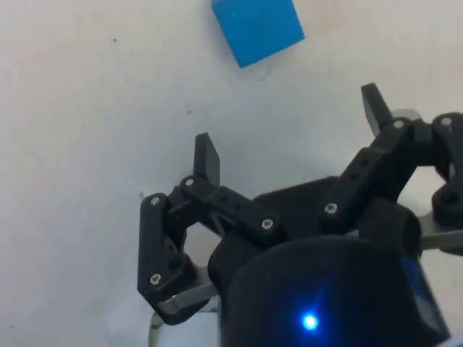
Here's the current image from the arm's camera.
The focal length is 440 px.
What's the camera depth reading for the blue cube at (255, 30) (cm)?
30.1

